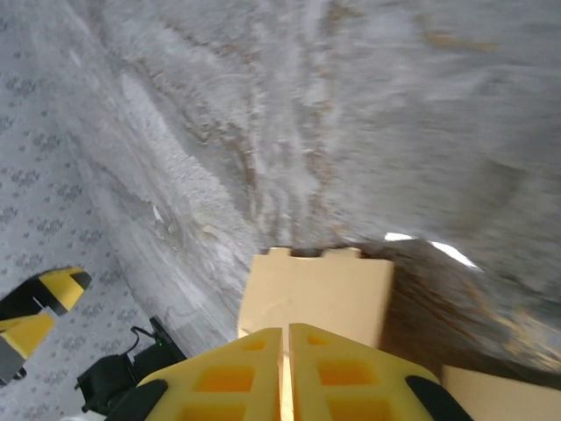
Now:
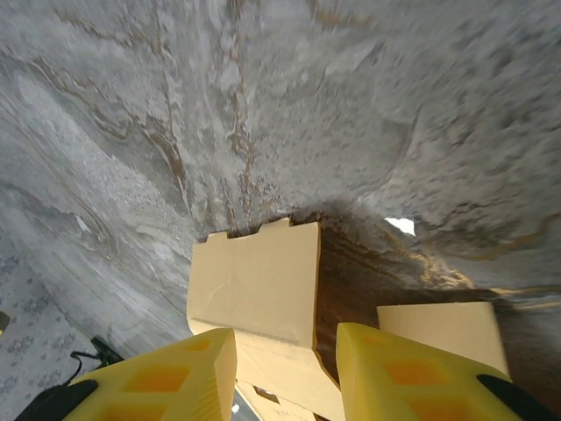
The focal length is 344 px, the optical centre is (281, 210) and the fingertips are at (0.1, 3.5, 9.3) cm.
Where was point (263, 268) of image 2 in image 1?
[321, 296]
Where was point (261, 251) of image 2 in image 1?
[323, 276]
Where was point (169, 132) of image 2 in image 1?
[247, 140]
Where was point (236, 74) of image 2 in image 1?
[322, 92]
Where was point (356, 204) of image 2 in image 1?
[437, 248]
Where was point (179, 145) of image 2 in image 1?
[254, 154]
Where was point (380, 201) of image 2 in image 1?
[468, 250]
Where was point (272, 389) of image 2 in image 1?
out of view
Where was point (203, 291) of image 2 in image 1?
[258, 303]
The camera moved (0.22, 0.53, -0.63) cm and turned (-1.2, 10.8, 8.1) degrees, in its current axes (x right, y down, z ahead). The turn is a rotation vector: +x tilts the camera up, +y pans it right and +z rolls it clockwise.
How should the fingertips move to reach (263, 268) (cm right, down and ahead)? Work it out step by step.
Same point in image 1: (321, 296)
Lens distortion: small
With the camera's turn undone = (321, 296) rotated by (1.2, -10.8, -8.1) degrees = (267, 286)
Shift in y = 286 - 268 = 18 px
Pixels from centre = 286 - 210 = 76 px
Depth = (focal length * move down - pixels from centre * move ahead) / shift = (344 * 0.53 - 76 * (-0.63)) / 18 = (182.32 - (-47.88)) / 18 = 230.2 / 18 = 12.8 cm
Right of the camera = (x - centre x) * depth / focal length = (263 - 281) * 12.8 / 344 = -0.7 cm
Down from the camera = (y - centre y) * depth / focal length = (268 - 210) * 12.8 / 344 = 2.2 cm
Offset = (right, down, depth) - fingertips = (-0.7, 2.2, 12.8) - (0.1, 3.5, 9.3) = (-0.8, -1.3, 3.5) cm
Would the fingertips close on that exact spot? no
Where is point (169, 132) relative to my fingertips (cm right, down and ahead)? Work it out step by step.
Same point in image 1: (247, 140)
Lens distortion: small
With the camera's turn undone = (247, 140) rotated by (1.2, -10.8, -8.1) degrees = (169, 140)
Shift in y = 140 - 132 = 8 px, too small to triangulate
Estimated depth: about 14.7 cm
Right of the camera = (x - centre x) * depth / focal length = (169 - 281) * 14.7 / 344 = -4.8 cm
Down from the camera = (y - centre y) * depth / focal length = (132 - 210) * 14.7 / 344 = -3.3 cm
Offset = (right, down, depth) - fingertips = (-4.8, -3.3, 14.7) - (0.1, 3.5, 9.3) = (-4.9, -6.8, 5.4) cm
Would the fingertips close on that exact spot? no
